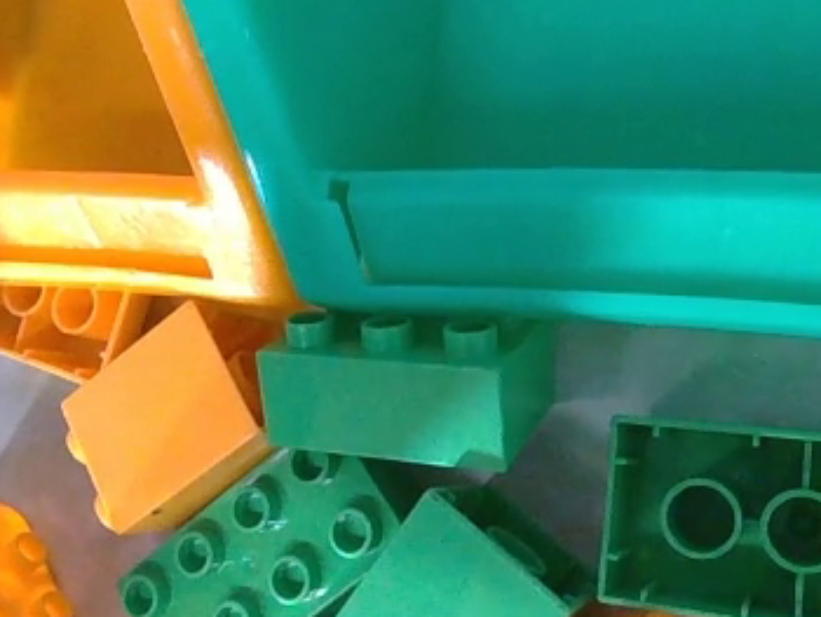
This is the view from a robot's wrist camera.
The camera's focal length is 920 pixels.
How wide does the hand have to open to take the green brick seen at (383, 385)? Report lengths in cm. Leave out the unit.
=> 2.5
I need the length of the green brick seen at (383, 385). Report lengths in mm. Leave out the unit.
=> 55
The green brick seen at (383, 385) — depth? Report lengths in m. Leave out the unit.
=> 0.161
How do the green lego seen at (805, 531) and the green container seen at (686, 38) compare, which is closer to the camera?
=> green lego
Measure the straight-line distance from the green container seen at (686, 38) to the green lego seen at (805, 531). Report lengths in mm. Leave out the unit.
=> 97
